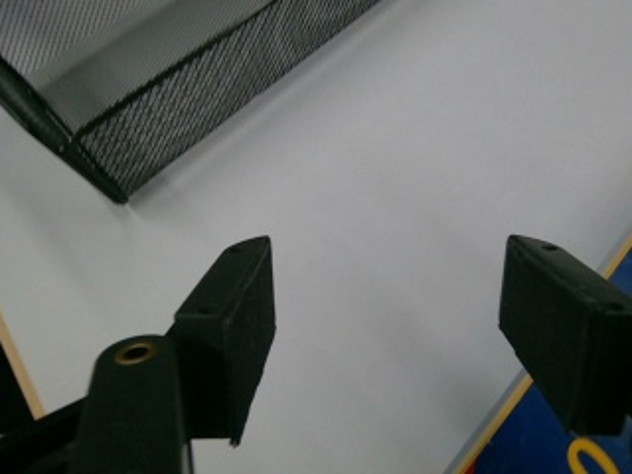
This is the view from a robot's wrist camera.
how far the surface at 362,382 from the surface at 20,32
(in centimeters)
40.1cm
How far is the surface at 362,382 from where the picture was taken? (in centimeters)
18.9cm
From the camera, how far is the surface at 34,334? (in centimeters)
23.7cm
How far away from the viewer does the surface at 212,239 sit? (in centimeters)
24.0cm
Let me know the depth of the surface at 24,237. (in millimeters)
269mm
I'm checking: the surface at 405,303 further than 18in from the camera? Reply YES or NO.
NO
